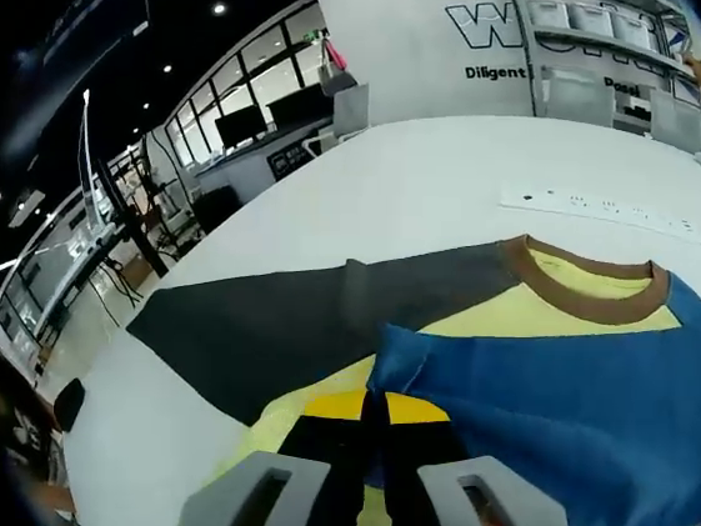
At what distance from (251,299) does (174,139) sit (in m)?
6.50

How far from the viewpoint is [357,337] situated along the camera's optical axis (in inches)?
6.06

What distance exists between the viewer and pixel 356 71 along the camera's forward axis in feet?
6.53

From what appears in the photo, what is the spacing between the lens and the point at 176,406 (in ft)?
0.49

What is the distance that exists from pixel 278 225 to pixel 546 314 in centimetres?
31.9

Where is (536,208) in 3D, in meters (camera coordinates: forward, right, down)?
(0.206, 0.179, -0.056)

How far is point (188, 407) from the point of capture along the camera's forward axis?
0.482ft

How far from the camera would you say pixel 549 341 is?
10.7cm

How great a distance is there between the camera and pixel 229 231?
1.311 ft

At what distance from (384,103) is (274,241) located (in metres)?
2.39

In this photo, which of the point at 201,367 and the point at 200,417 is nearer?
the point at 200,417

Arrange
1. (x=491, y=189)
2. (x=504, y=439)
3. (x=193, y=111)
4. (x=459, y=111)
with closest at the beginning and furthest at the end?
1. (x=504, y=439)
2. (x=491, y=189)
3. (x=459, y=111)
4. (x=193, y=111)

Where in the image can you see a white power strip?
(605, 209)

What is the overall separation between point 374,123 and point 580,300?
8.511 ft

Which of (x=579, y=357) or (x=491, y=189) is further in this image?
(x=491, y=189)

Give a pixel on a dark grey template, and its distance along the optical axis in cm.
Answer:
(280, 329), 18.2 cm

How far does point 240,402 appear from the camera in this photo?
140 mm

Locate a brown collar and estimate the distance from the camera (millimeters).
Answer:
(579, 296), 117 millimeters

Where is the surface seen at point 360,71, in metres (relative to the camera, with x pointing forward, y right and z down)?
(1.982, 0.054, -1.778)

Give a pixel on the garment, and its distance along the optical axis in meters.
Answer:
[555,396], 0.084 meters

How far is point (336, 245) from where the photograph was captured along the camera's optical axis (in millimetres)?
255
